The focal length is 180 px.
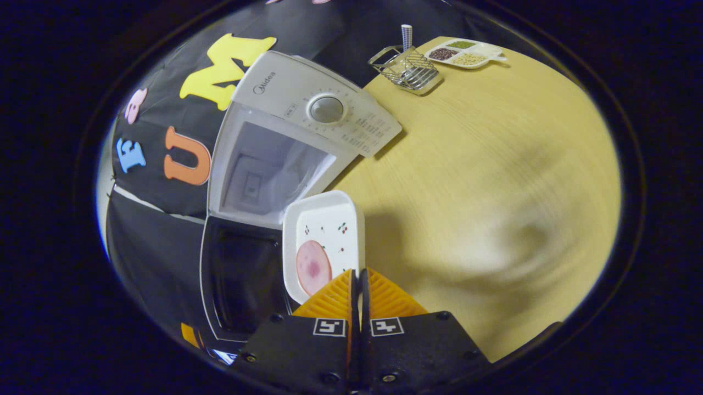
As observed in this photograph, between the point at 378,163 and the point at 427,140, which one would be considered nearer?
the point at 427,140

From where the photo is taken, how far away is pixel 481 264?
0.137m

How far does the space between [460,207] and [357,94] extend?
7.71 inches

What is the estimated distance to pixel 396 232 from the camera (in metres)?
0.234

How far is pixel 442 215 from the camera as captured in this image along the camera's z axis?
0.624 ft

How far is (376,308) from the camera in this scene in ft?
0.273

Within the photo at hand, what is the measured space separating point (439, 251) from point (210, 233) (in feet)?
1.443

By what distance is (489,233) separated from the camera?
14.1 centimetres

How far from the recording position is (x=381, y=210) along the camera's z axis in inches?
10.36

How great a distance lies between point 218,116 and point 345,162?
1.721 feet

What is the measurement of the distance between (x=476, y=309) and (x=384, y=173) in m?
0.258

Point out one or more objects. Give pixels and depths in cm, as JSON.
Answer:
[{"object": "table", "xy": [494, 164], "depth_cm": 14.8}]

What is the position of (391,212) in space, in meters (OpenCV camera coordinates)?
(0.056, 0.017, 0.248)

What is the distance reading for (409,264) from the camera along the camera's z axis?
20.5cm

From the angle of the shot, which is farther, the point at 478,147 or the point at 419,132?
the point at 419,132

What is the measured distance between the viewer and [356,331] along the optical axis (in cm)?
6.5

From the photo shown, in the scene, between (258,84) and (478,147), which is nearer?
(258,84)

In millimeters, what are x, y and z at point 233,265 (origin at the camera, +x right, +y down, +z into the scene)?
(-271, 163, 308)
